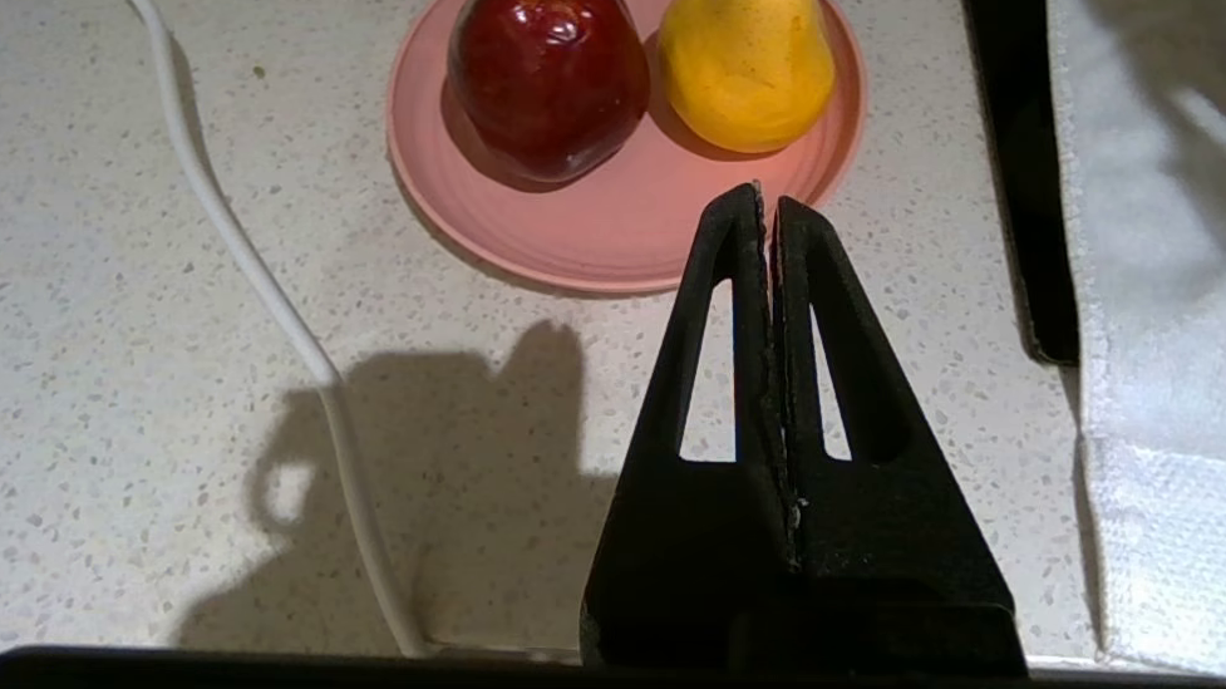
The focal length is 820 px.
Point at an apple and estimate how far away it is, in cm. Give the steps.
Location: (545, 45)
Edge pixels: (466, 111), (628, 11)
Size in the image = √((628 − 466)² + (111 − 11)²) = 190 px
True size ≈ 6.5 cm
Distance = focal length × true size / size in the image = 820 × 6.5 / 190 = 28.1 cm
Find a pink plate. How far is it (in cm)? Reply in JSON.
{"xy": [595, 234], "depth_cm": 31.5}
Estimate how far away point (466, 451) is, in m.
0.28
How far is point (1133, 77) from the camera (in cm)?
35.9
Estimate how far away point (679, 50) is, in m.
0.30
